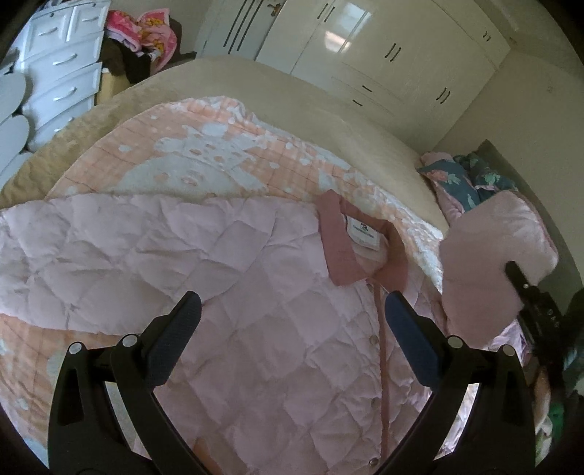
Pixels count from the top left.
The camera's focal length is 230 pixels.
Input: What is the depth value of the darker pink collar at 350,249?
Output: 38 centimeters
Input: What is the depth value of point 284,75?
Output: 114 centimeters
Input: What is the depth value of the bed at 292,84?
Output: 106 centimeters
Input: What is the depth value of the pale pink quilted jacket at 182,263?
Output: 23 centimeters
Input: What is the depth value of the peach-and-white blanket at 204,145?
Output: 41 centimeters
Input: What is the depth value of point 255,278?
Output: 27 centimeters
